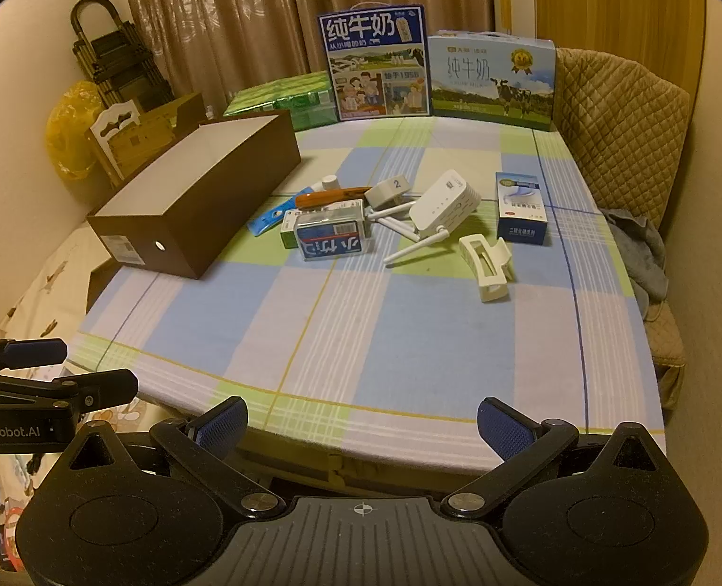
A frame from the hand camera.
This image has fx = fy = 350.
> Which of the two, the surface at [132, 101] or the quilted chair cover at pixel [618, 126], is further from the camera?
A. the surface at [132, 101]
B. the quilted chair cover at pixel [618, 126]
A
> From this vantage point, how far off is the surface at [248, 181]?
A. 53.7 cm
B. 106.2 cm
A
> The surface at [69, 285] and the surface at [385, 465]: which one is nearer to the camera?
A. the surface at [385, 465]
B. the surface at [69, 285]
A
